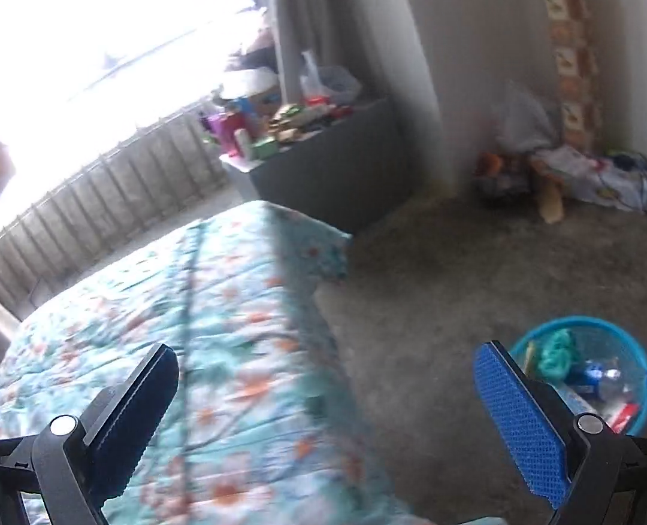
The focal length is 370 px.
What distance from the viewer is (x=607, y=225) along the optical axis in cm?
86.7

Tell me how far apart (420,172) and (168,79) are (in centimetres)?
163.6

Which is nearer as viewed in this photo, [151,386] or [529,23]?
[151,386]

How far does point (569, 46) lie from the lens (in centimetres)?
83.8

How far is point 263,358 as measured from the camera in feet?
1.057

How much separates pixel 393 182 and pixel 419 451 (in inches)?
37.18

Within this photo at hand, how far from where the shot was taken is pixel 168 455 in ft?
0.842

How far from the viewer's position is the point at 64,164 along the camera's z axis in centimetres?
185.6

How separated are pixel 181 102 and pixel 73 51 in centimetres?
88.1

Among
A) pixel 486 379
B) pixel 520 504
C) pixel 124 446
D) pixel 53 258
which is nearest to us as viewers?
pixel 124 446

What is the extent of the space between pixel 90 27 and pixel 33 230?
1.391m

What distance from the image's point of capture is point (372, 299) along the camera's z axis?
103.0 cm

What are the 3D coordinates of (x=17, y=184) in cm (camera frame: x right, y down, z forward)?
(-199.1, -47.7, 173.8)

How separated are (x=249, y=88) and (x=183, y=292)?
1.276 m

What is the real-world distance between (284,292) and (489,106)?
1.199 m

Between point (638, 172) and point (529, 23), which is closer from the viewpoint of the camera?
point (638, 172)

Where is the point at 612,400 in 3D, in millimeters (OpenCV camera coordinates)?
(417, 206, 385)

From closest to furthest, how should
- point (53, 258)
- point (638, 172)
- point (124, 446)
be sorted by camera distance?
point (124, 446)
point (638, 172)
point (53, 258)

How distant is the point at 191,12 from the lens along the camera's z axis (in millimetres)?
1917

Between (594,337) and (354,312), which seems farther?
(354,312)

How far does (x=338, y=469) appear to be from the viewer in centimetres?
23.0

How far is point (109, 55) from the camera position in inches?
70.99

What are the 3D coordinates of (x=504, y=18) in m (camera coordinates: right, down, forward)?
(0.693, -0.928, 1.059)
